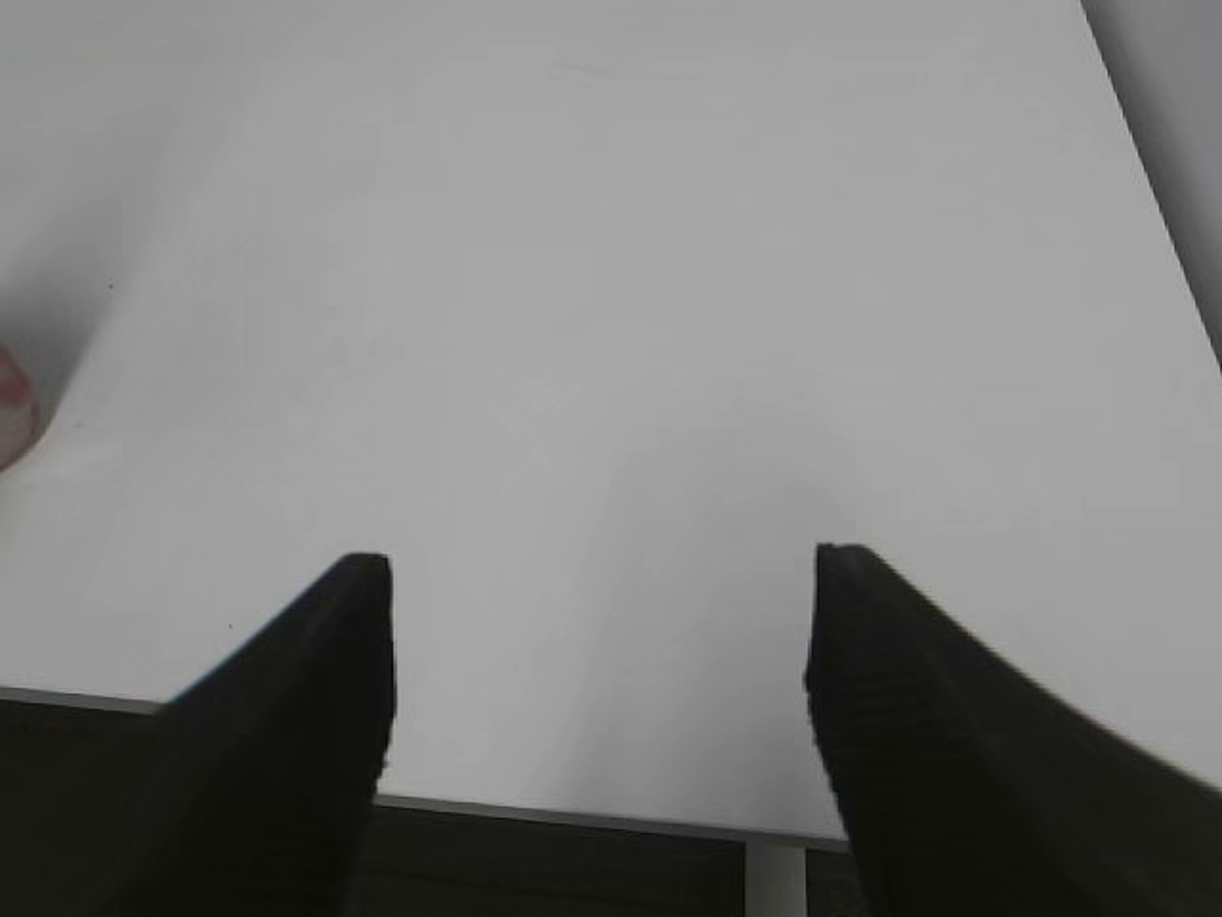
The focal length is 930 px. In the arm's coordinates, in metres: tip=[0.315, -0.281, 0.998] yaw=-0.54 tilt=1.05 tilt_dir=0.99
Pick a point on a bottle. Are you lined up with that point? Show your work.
Bottle: at (12, 405)
Spot straight below the gripper: (559, 915)
Gap right in the picture ≈ -0.232 m
Gap up in the picture ≈ 0.194 m
Picture right, in the arm's axes = (cos(yaw), sin(yaw)) = (cos(-0.54), sin(-0.54)) = (0.858, -0.514)
Picture up, in the arm's axes = (-sin(yaw), cos(yaw)) = (0.514, 0.858)
Move = gap right · picture right + gap up · picture up = -0.232 · (0.858, -0.514) + 0.194 · (0.514, 0.858) = (-0.099, 0.286) m
New position = tip + move = (0.315, -0.281) + (-0.099, 0.286) = (0.216, 0.005) m
Distance to move = √((-0.099)² + 0.286²) = 0.303 m
Lined up (within 0.02 m)? 0.303 ≥ 0.02, so no
